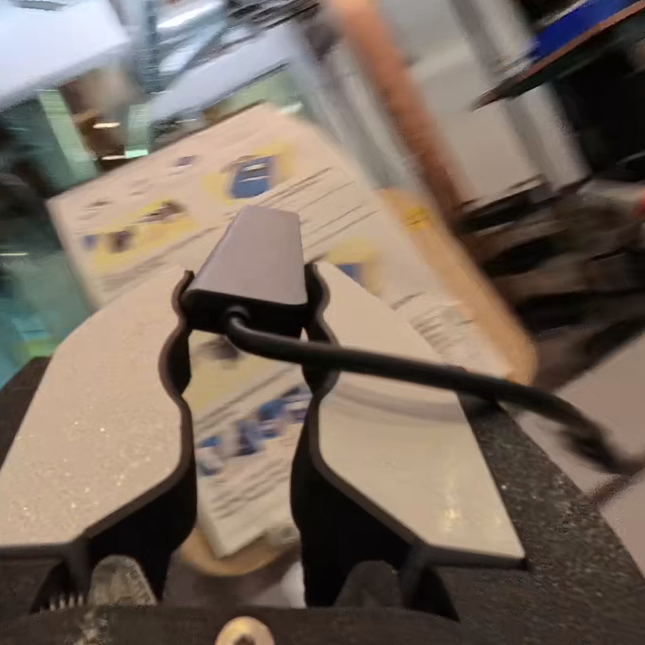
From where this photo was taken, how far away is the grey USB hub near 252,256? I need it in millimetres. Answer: 130 millimetres
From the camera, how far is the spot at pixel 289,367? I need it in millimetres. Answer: 431 millimetres
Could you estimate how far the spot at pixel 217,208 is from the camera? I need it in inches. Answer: 18.7 inches
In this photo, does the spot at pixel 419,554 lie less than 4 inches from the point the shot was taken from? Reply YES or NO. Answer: YES
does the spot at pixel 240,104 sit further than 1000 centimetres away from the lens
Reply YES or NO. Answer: NO
